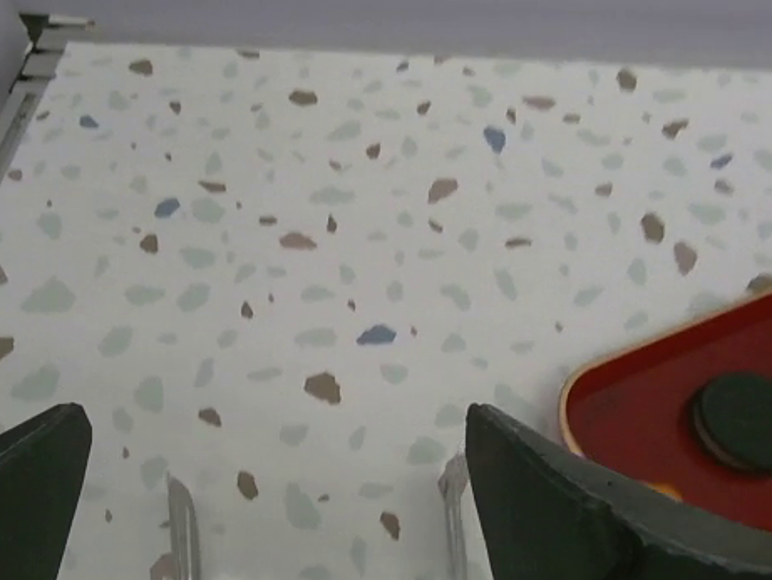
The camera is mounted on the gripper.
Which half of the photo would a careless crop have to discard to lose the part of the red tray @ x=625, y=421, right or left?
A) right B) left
A
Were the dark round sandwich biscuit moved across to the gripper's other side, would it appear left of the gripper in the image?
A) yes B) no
A
